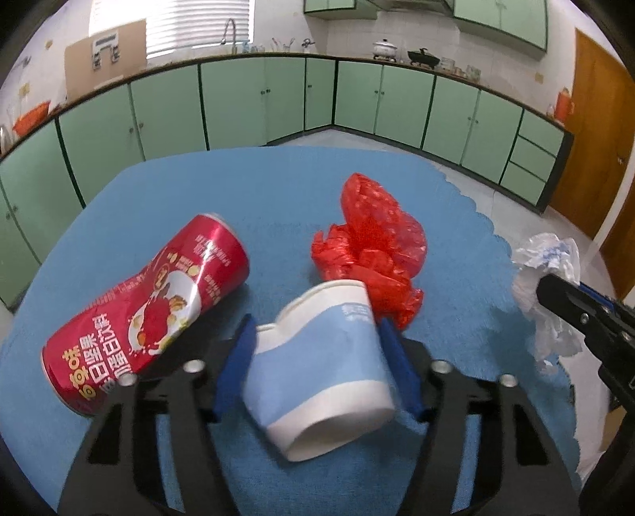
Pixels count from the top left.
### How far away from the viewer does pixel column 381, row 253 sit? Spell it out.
Six inches

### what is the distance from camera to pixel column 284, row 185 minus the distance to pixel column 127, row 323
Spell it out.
Seven inches

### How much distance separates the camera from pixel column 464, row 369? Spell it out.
Five inches

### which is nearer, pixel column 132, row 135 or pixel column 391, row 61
Pixel column 132, row 135

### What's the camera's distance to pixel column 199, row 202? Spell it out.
Ten inches

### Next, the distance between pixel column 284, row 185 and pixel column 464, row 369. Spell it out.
Ten inches

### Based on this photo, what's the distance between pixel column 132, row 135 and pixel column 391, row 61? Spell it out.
Eighty-four inches

